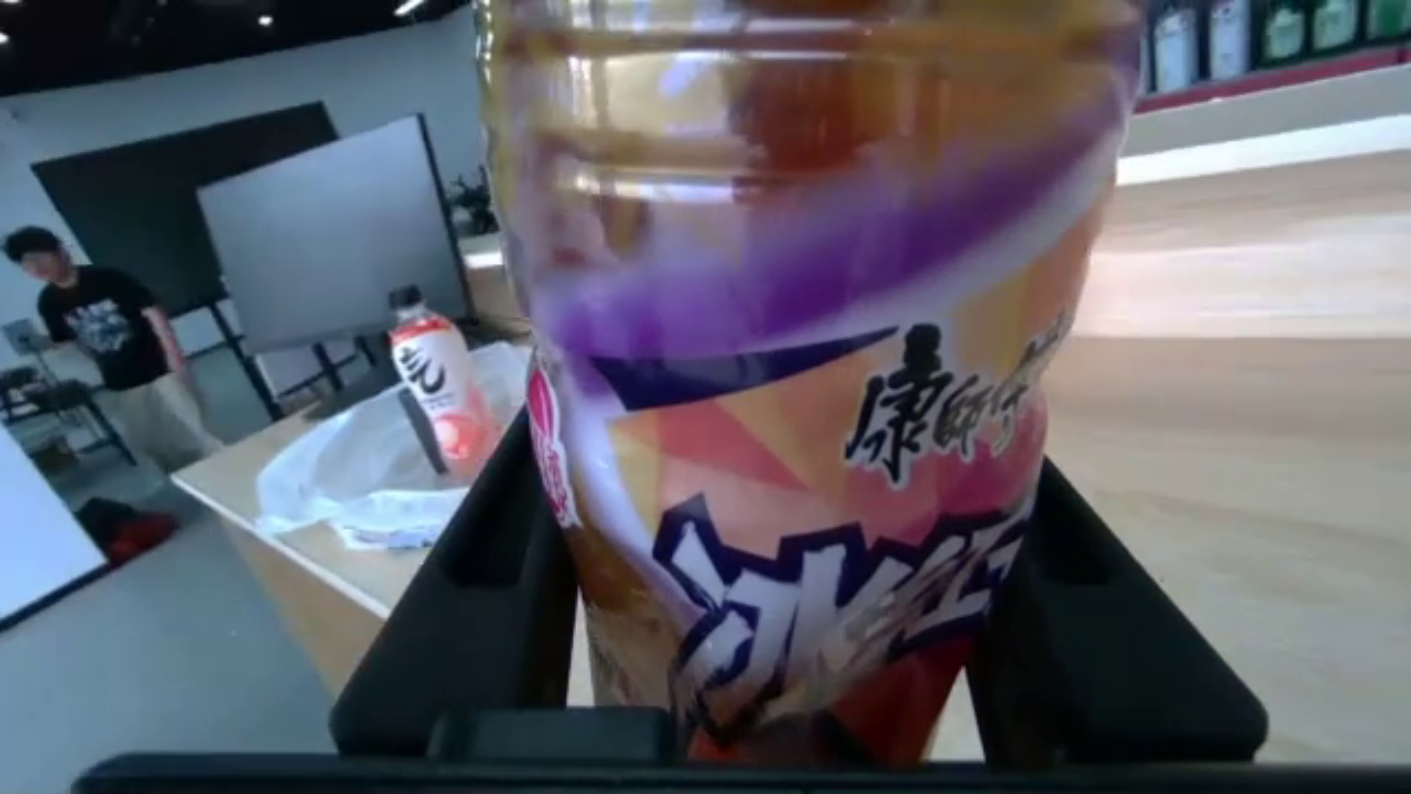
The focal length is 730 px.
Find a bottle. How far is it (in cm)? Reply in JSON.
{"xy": [433, 362], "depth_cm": 67.9}
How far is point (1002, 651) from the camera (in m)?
0.085
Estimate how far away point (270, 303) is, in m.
1.247
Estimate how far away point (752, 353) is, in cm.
6.1
